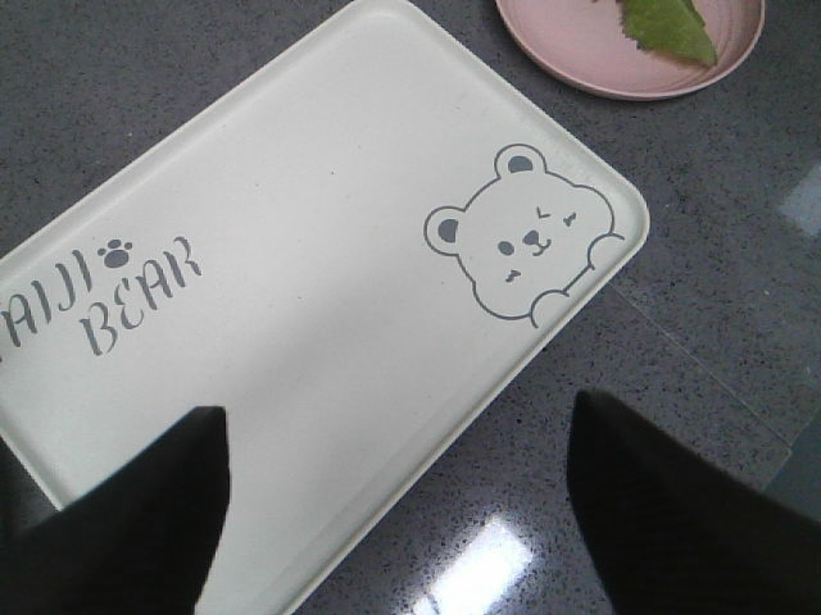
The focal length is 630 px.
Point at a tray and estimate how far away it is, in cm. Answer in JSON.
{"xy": [347, 253], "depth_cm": 40.7}
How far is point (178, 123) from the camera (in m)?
0.44
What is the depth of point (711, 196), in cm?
43.4
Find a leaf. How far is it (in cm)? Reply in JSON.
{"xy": [668, 26], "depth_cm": 45.9}
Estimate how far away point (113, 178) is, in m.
0.41
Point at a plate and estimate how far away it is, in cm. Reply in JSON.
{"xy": [574, 39], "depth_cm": 46.6}
